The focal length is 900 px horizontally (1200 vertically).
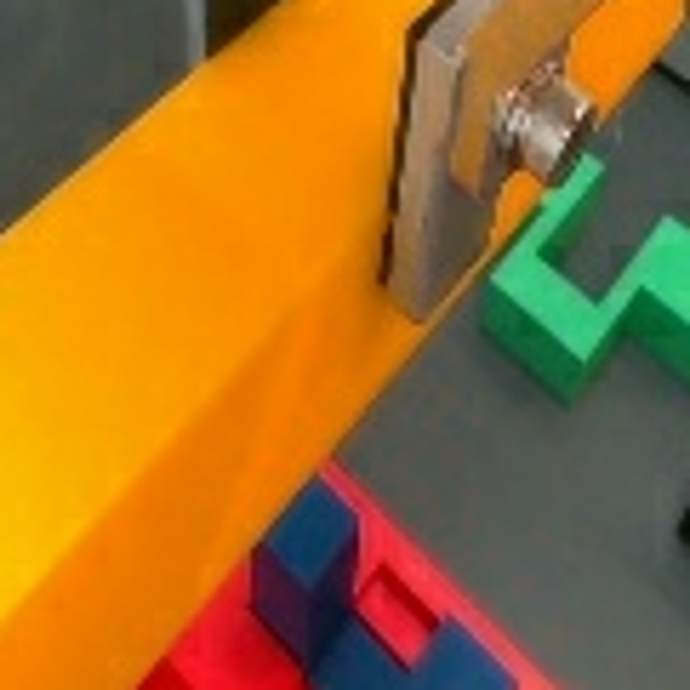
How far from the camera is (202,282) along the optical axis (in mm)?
132

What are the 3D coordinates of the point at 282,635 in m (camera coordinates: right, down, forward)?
(-0.026, 0.088, 0.358)

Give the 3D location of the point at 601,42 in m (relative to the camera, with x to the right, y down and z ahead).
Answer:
(0.052, -0.046, 0.187)

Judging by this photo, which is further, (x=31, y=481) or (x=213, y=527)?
(x=213, y=527)

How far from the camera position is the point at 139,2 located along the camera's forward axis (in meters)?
0.495

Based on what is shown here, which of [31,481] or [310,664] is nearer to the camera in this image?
[31,481]

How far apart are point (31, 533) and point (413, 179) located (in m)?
0.064

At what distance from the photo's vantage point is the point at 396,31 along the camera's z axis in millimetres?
163

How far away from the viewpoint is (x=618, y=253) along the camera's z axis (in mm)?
544

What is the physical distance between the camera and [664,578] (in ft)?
1.471

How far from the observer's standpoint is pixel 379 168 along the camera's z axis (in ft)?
0.478

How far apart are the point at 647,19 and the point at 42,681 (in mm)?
165

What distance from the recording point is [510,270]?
0.495 m

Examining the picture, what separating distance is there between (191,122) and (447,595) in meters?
0.263

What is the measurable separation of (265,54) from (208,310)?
0.147 ft

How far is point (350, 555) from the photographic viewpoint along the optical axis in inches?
13.33

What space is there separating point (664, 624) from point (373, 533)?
0.152 metres

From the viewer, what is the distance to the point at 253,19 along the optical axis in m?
0.160

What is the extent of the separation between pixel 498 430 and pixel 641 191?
0.171 metres

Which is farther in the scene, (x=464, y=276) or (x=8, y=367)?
(x=464, y=276)

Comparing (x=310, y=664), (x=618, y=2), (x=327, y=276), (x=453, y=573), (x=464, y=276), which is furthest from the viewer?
(x=453, y=573)

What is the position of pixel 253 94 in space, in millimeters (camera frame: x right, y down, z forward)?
(-16, -32, 153)

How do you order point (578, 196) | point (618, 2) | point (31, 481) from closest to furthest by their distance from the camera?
point (31, 481) < point (618, 2) < point (578, 196)
